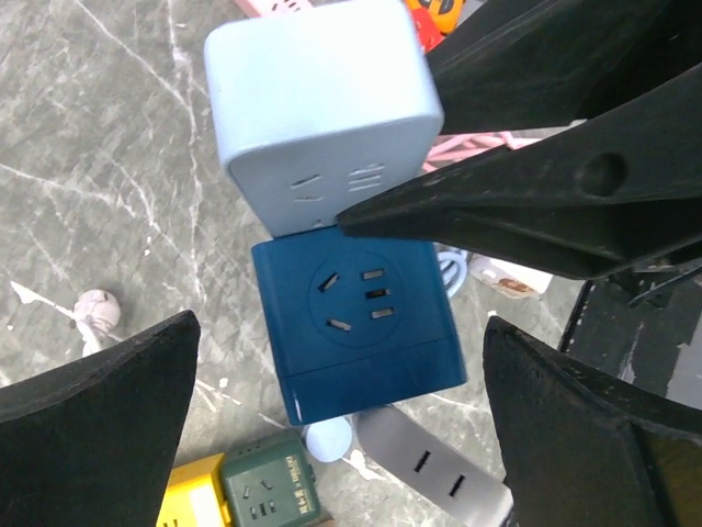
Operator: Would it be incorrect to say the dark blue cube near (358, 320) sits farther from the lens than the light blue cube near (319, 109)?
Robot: no
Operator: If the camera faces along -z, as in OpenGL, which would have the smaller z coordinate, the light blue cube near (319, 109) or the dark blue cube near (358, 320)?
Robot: the dark blue cube
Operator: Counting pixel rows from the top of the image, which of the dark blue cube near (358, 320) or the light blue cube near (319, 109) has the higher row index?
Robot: the dark blue cube
